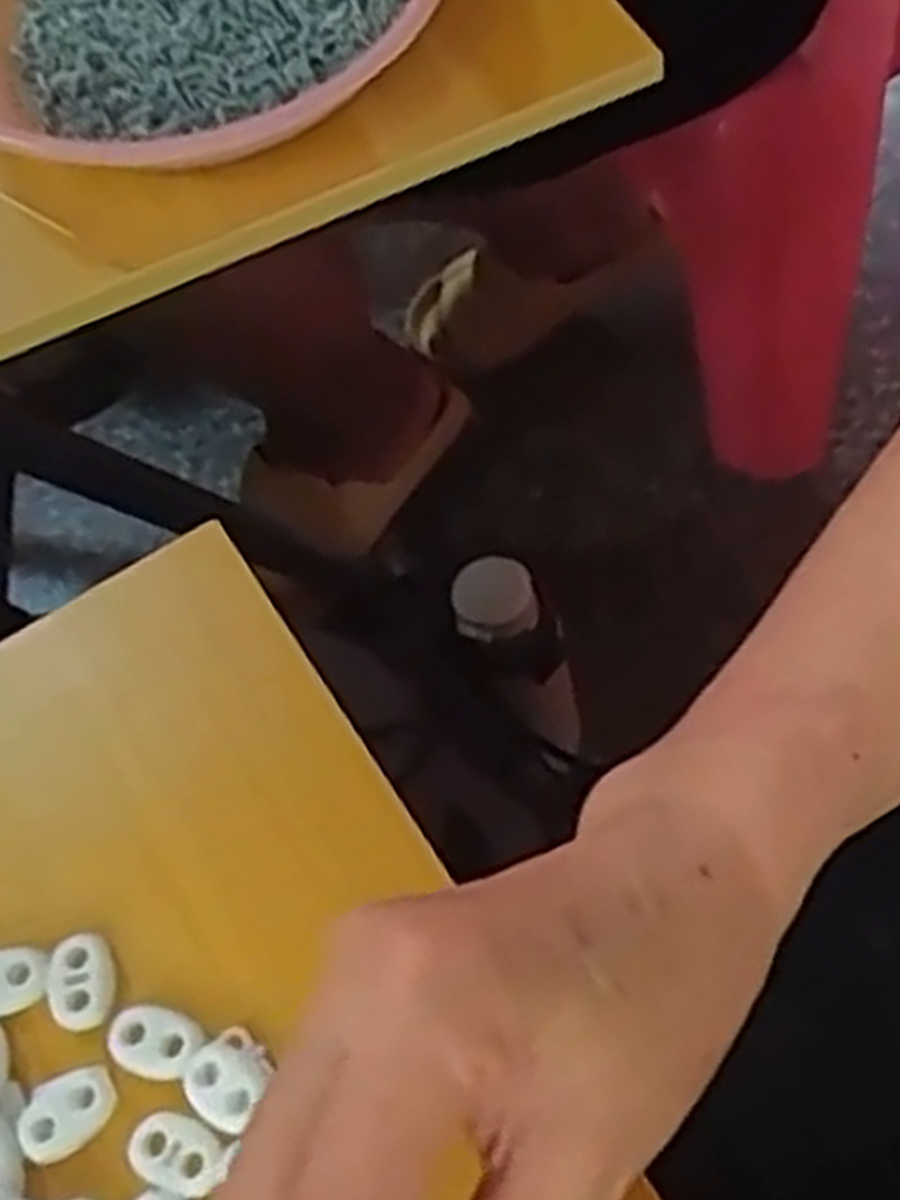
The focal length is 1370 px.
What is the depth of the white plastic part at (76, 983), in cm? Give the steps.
Endpoints: (81, 933), (81, 1033)
True size ≈ 2.4 cm
Size in the image = 1033 - 933 = 100 px
Depth = focal length * true size / size in the image = 1370 * 2.4 / 100 = 32.9 cm
